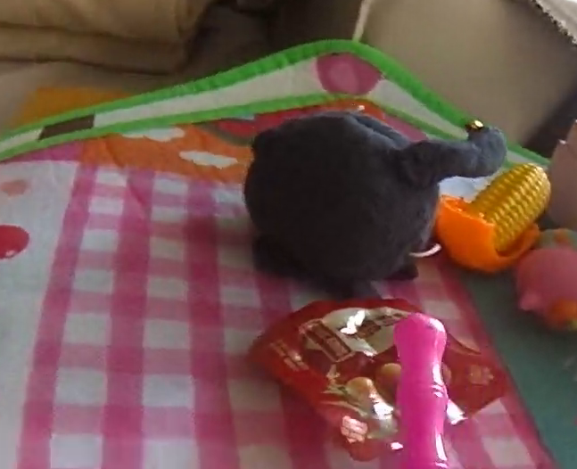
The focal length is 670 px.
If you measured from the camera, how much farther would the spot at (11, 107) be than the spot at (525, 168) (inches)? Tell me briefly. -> Approximately 8.9 in.
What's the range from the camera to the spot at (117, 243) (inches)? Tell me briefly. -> That's 11.5 in.
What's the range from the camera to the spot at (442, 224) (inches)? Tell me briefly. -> 12.6 in from the camera.
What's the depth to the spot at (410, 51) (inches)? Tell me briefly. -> Around 18.9 in.
